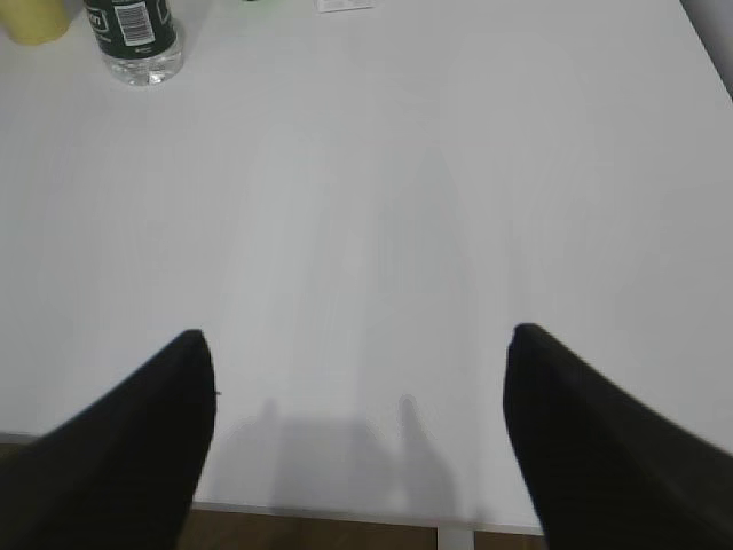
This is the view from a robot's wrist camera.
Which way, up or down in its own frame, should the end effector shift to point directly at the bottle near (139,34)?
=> up
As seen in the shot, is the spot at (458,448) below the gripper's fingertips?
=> yes
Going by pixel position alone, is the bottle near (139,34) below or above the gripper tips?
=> above
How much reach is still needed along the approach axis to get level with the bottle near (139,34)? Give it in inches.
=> 12.7 inches
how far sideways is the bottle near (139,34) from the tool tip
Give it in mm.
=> 149 millimeters to the left
